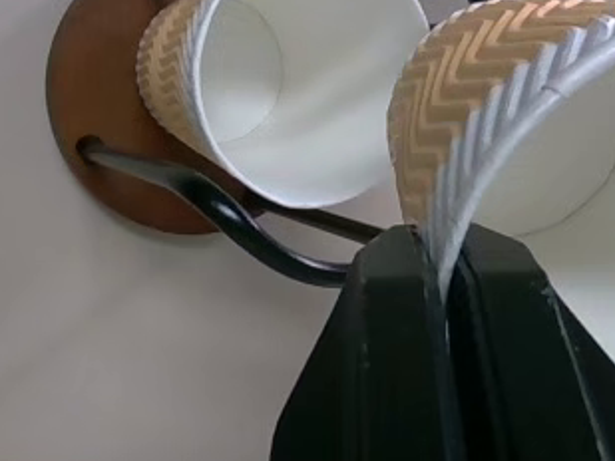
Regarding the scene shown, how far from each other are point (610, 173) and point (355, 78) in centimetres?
13.8

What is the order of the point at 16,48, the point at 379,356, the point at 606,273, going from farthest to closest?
the point at 16,48, the point at 606,273, the point at 379,356

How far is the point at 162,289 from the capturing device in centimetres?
30.3

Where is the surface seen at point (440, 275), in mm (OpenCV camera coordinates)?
(14, 5, 82)

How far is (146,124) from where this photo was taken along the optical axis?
0.28m

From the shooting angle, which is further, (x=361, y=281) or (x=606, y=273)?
(x=606, y=273)

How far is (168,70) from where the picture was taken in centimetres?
23.2

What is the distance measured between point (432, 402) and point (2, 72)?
0.774 feet

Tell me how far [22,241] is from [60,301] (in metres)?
0.03

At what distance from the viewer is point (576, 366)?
0.07m

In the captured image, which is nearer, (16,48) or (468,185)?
(468,185)

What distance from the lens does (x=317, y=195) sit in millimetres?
242

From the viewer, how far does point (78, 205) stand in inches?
11.10

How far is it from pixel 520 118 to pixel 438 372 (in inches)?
1.16

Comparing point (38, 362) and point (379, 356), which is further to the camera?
point (38, 362)

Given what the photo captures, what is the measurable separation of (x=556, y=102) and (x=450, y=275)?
21 millimetres

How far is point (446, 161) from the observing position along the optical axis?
8.8cm

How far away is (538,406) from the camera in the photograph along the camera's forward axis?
64 mm

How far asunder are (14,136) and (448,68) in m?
0.20

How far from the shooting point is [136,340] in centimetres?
30.2

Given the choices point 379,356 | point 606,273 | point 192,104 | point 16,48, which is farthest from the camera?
point 16,48

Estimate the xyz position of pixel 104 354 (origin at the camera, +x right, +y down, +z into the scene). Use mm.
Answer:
(-74, 45, 297)

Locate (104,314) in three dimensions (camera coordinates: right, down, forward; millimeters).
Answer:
(-73, 30, 294)
